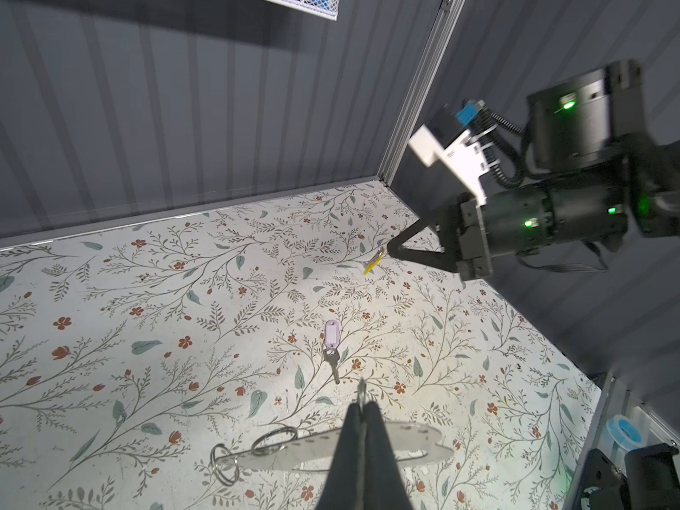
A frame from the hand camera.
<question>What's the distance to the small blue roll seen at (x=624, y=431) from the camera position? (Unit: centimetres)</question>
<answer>48.1 cm or so.</answer>
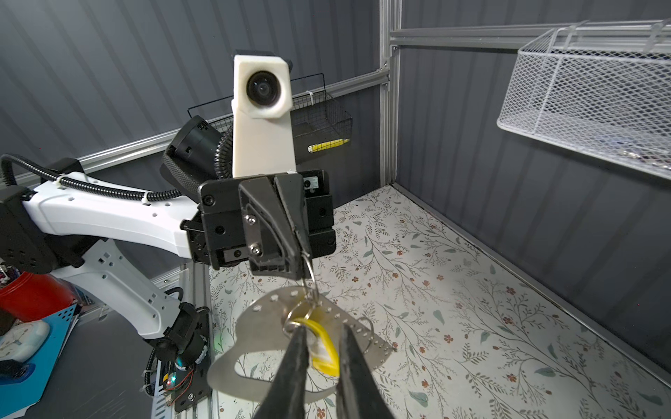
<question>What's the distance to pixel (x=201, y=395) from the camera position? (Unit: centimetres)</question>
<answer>47.5 cm or so.</answer>
